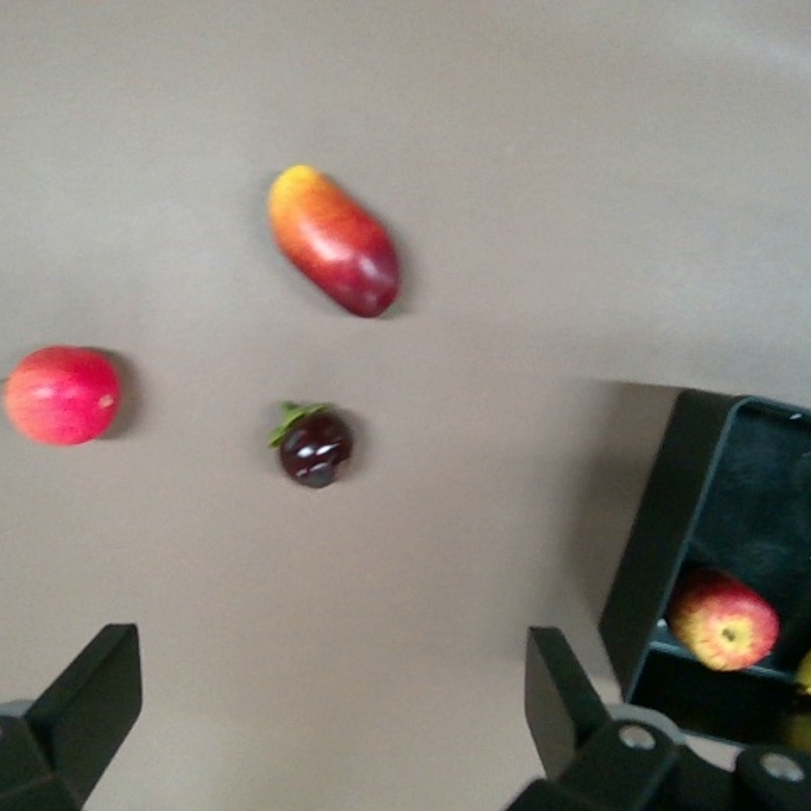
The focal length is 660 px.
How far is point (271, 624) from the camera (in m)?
0.572
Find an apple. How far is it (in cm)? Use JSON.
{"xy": [718, 617], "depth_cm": 48.0}
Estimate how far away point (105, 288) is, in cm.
52.2
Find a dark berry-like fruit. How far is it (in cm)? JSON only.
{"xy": [313, 438], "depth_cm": 48.6}
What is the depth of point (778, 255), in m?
0.494
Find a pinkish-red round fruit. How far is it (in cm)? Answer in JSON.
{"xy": [61, 392], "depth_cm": 47.1}
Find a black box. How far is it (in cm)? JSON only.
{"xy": [757, 497], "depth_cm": 52.8}
